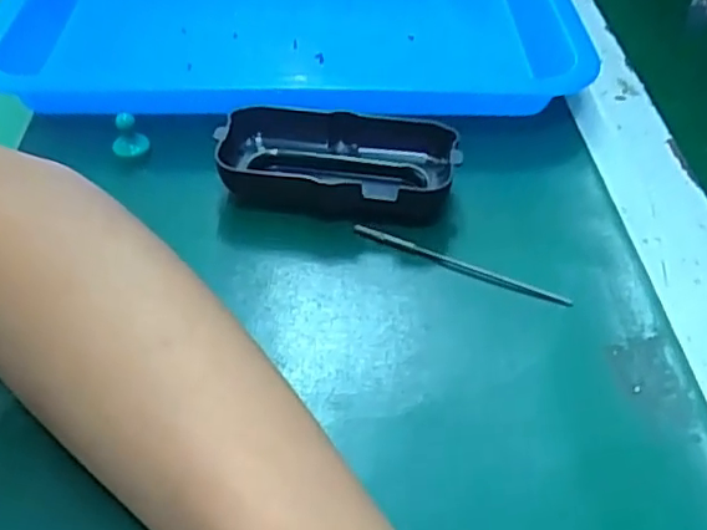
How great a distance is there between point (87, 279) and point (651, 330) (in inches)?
8.25

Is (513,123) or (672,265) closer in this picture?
(672,265)

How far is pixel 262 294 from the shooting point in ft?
0.99

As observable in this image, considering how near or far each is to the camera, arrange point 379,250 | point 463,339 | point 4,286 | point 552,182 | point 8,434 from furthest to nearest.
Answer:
point 552,182
point 379,250
point 463,339
point 8,434
point 4,286

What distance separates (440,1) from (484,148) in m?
0.30

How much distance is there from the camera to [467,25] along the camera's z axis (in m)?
0.65

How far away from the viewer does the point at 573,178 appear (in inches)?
14.02

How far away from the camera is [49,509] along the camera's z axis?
231 millimetres

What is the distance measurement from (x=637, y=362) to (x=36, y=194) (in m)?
0.23

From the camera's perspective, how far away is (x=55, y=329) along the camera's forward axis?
221 millimetres

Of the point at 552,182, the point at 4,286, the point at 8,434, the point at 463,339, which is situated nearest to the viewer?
the point at 4,286

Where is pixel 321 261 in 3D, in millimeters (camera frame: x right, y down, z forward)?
(-14, -1, 315)

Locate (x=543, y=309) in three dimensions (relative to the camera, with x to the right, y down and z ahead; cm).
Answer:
(7.8, 1.8, 29.7)

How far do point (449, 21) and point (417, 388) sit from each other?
470 mm

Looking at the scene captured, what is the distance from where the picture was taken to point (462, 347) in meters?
0.28

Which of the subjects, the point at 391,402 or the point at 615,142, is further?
the point at 615,142

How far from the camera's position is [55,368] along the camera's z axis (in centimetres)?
22.0

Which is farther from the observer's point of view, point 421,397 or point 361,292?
point 361,292

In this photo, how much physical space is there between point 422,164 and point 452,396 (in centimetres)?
13.0

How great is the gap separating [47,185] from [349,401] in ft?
0.44

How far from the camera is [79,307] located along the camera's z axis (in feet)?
0.71

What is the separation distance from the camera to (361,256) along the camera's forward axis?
1.038 feet

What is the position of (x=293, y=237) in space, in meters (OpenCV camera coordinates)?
(-0.028, -0.013, 0.327)
